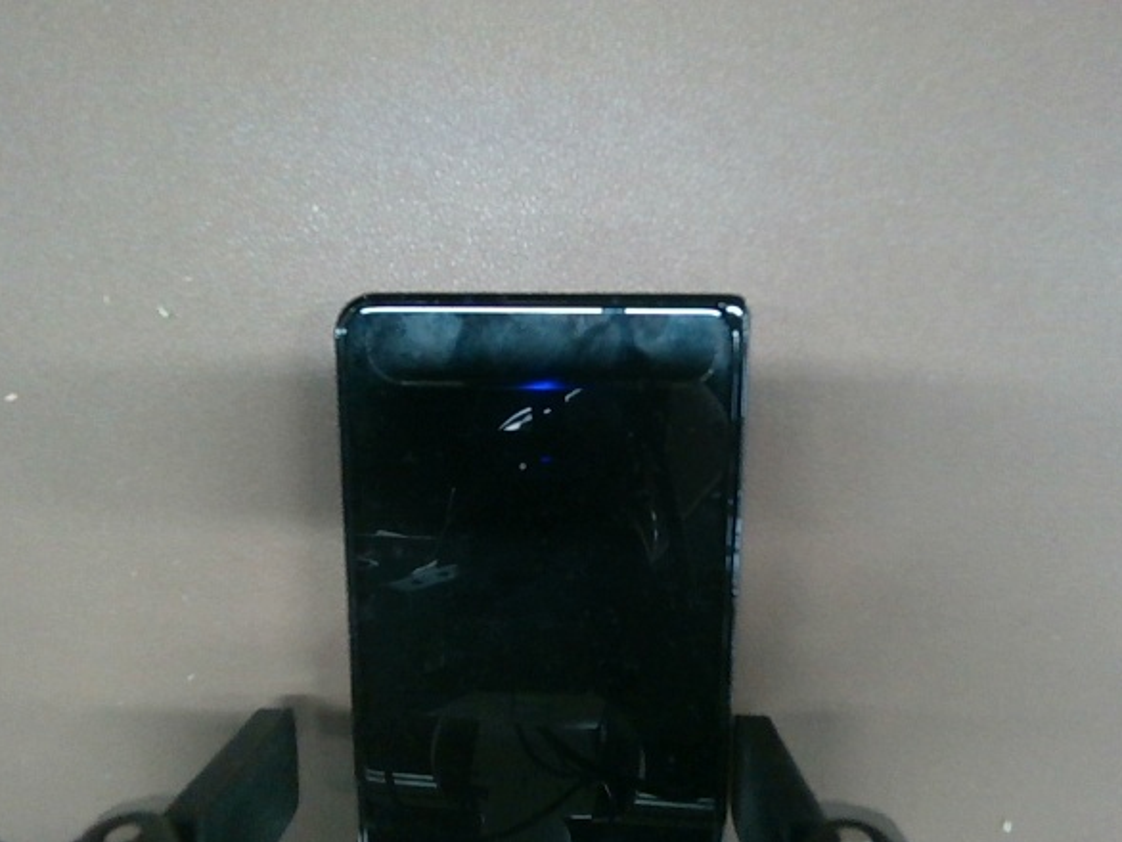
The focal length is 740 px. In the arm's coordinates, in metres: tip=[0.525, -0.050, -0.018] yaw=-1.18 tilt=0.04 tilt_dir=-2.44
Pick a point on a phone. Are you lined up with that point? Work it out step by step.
Phone: pixel (542, 613)
Where the gripper would land: (520, 731)
Offset right in the picture ≈ 0.005 m
Offset up in the picture ≈ 0.039 m
Picture right, in the arm's axes = (cos(yaw), sin(yaw)) = (cos(-1.18), sin(-1.18)) = (0.381, -0.925)
Picture up, in the arm's axes = (-sin(yaw), cos(yaw)) = (0.925, 0.381)
Move = offset right · picture right + offset up · picture up = 0.005 · (0.381, -0.925) + 0.039 · (0.925, 0.381) = (0.038, 0.010) m
Goal = tip + move = (0.525, -0.050) + (0.038, 0.010) = (0.563, -0.040) m
Distance to move = √(0.038² + 0.010²) = 0.039 m
Lined up (within 0.02 m)? 0.039 ≥ 0.02, so no
